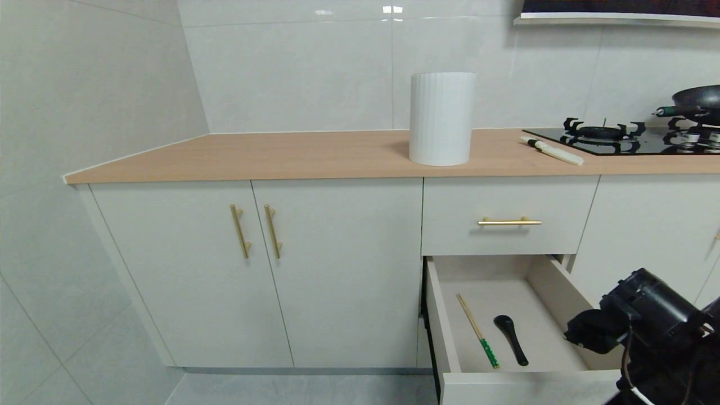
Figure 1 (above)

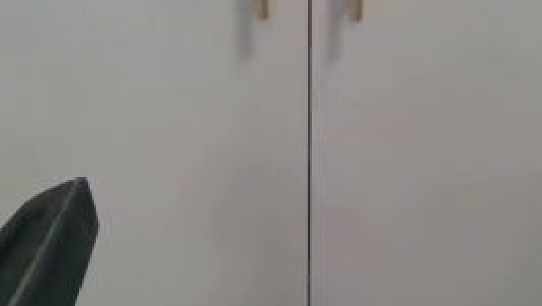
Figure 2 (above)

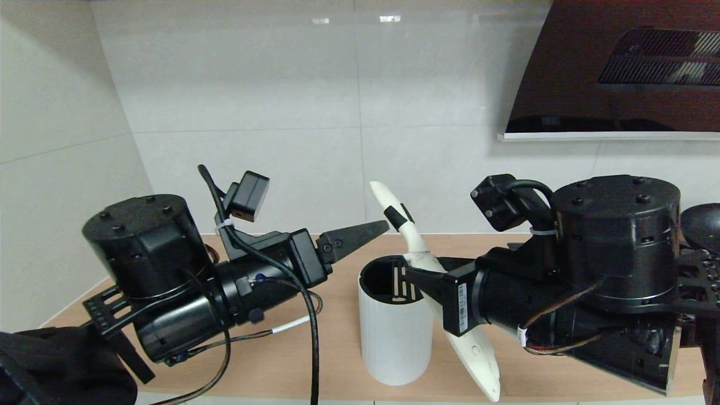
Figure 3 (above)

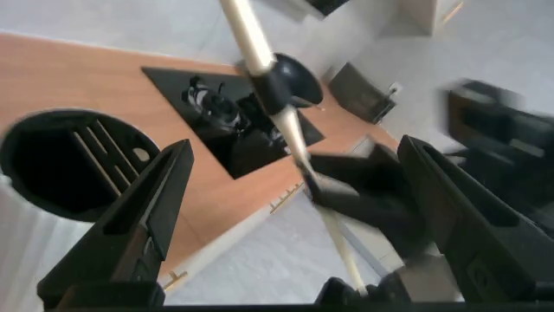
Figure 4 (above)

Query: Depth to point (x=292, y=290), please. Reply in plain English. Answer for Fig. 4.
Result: Approximately 168.0 centimetres.
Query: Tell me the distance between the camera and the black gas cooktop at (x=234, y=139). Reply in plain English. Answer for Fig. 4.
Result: I'd estimate 77.8 centimetres.
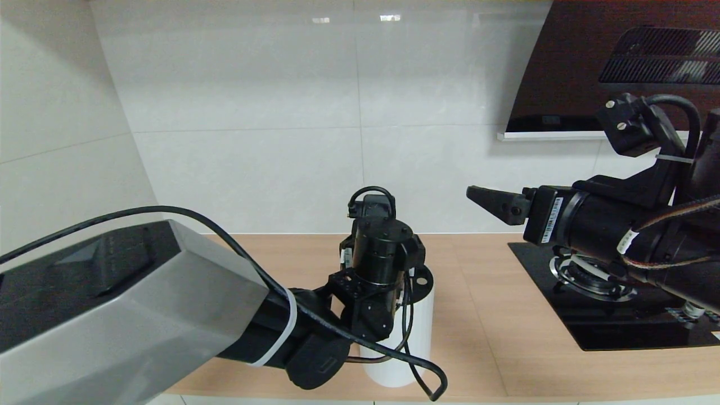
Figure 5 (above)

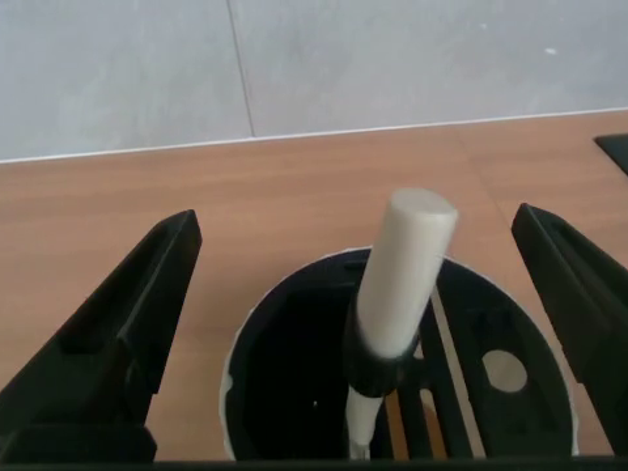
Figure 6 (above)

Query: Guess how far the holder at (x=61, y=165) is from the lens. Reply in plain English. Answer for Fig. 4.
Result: Looks like 22.5 centimetres.
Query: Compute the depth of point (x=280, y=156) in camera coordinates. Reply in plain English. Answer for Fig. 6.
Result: Maybe 61.1 centimetres.
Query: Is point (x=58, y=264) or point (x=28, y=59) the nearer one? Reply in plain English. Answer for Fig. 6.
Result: Point (x=58, y=264) is closest.
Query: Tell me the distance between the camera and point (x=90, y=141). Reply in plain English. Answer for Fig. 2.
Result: 69.8 centimetres from the camera.
